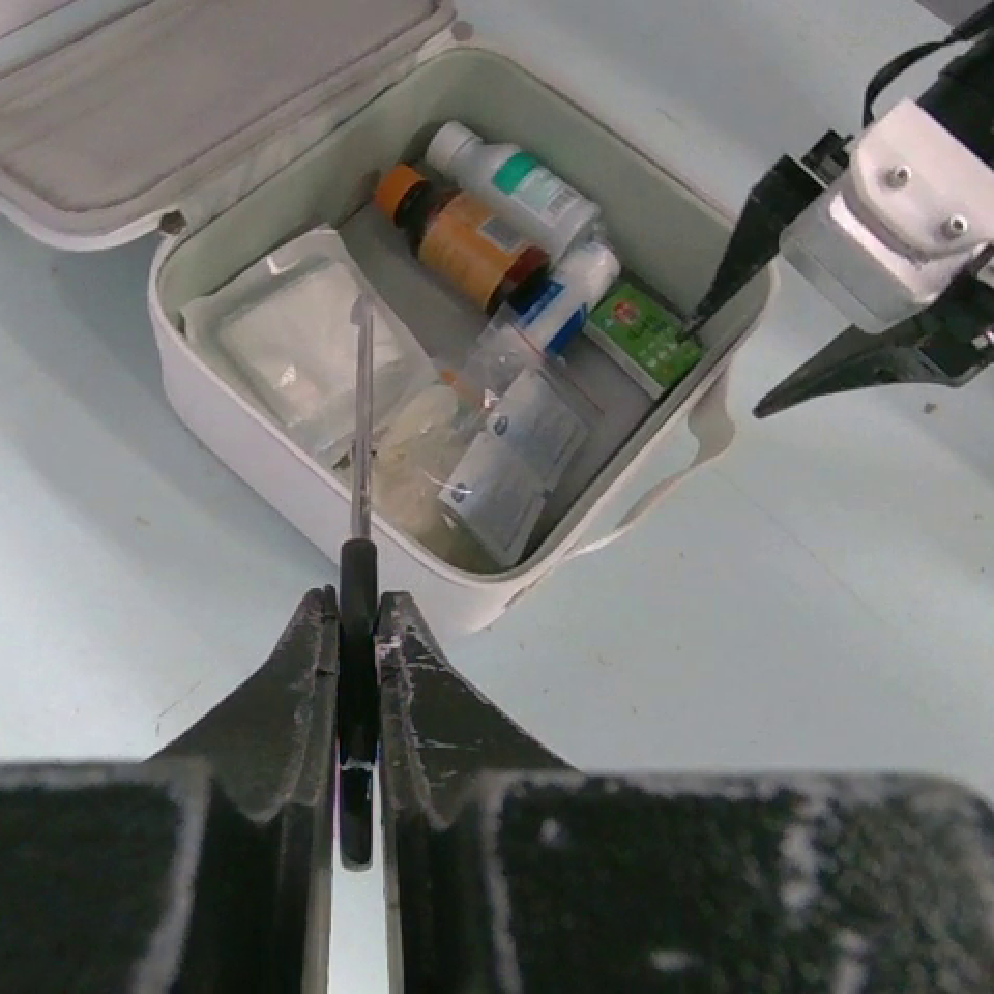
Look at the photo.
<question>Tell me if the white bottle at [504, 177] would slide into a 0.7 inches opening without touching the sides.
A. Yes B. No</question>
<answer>B.</answer>
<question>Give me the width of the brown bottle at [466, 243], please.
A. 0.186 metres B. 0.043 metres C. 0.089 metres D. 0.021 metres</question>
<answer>B.</answer>
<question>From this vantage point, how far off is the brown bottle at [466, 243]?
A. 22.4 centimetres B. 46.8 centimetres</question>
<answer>B.</answer>
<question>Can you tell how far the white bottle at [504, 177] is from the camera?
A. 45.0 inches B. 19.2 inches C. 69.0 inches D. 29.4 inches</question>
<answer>B.</answer>
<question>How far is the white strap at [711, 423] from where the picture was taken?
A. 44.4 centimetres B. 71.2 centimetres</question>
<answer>A.</answer>
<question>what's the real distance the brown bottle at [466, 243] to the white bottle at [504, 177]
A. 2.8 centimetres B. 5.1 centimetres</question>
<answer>B.</answer>
